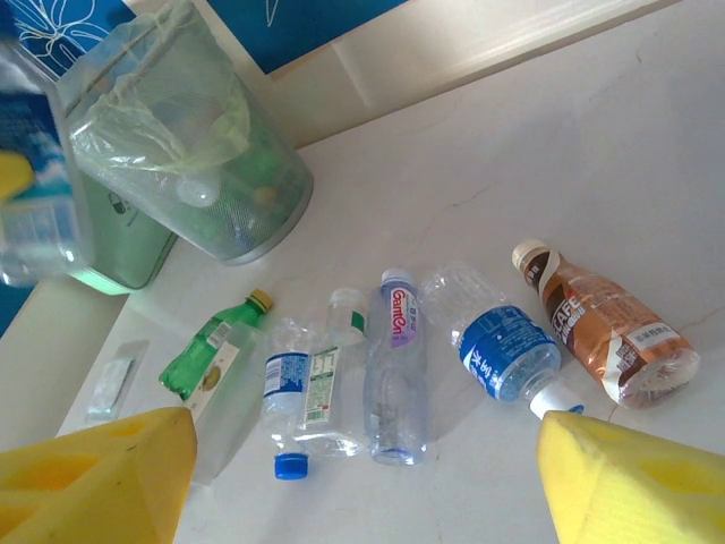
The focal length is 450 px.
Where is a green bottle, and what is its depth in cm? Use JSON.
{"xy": [185, 373], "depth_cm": 51.1}
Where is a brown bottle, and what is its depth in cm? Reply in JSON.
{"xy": [628, 348], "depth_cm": 27.7}
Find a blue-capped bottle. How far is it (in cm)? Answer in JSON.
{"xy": [506, 351], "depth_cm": 31.9}
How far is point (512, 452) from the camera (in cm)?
33.7
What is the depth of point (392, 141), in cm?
65.6
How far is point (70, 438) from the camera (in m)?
0.077
